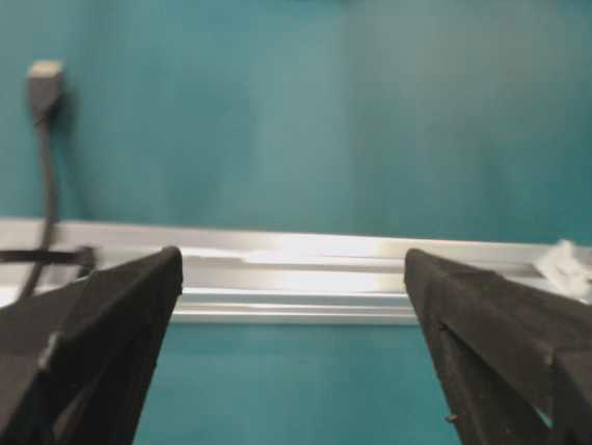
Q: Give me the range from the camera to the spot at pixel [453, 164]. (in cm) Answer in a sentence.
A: The range from the camera to the spot at pixel [453, 164] is 37.5 centimetres.
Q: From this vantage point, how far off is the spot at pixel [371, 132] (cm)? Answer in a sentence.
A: Looking through the camera, the spot at pixel [371, 132] is about 37.3 centimetres away.
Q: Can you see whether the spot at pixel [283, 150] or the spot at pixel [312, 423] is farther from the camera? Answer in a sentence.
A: Comparing how far the spot at pixel [283, 150] and the spot at pixel [312, 423] are from the camera, the farther is the spot at pixel [283, 150].
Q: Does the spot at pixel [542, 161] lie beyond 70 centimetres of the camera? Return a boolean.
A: False
